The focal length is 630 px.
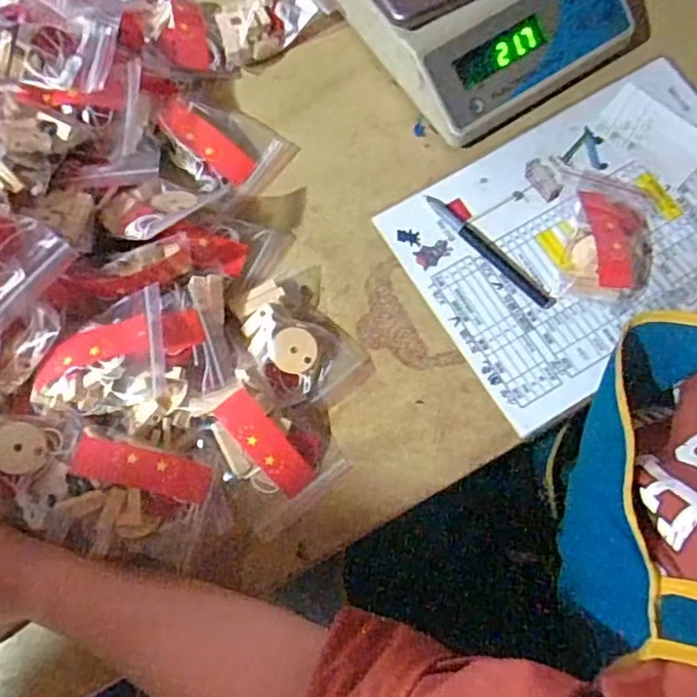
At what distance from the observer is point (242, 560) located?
43.4 cm

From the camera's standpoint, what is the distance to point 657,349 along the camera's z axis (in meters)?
0.373

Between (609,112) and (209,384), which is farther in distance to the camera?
(609,112)

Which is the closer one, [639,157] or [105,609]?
[105,609]

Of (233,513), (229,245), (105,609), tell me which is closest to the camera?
(105,609)

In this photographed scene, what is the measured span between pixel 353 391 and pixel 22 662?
295 mm

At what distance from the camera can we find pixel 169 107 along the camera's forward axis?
0.524 m

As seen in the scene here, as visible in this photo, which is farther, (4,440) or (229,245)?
(229,245)

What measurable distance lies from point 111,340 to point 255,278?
0.413 ft

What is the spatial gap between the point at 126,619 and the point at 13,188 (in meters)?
0.294

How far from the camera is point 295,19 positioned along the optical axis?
55.3cm

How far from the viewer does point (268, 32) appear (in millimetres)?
552

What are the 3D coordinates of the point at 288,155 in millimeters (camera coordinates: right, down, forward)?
(-52, -166, 539)

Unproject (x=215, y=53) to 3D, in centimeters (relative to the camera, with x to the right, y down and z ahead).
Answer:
(-11.7, -25.9, 54.9)

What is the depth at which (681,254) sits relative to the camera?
1.637 ft

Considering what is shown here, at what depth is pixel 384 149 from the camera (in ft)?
1.770

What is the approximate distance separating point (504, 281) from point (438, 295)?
0.054m

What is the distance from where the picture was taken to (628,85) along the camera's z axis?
543 millimetres

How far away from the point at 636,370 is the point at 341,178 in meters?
0.281

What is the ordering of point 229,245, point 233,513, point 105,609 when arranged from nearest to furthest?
1. point 105,609
2. point 233,513
3. point 229,245

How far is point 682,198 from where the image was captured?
512 millimetres

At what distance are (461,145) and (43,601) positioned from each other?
458 mm

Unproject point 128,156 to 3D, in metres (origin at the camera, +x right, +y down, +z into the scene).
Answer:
(-0.166, -0.145, 0.471)
